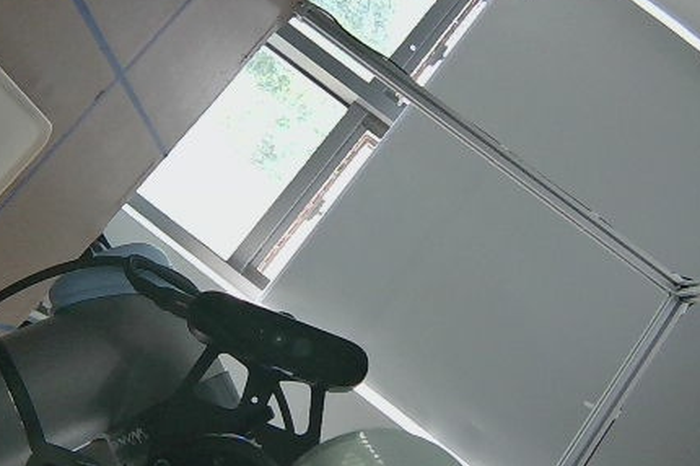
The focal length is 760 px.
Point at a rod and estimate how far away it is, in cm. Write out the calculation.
Position in the image: (466, 132)
Opposite edges: (298, 6), (678, 288)
Span in the image = sqrt((678 - 298)**2 + (288 - 6)**2) = 473 px
Real span ~ 90.6 cm
Depth = focal length * real span / span in the image = 760 * 90.6 / 473 = 145.6 cm
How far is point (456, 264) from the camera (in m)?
2.600
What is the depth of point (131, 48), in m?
0.978
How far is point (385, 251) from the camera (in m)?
2.624
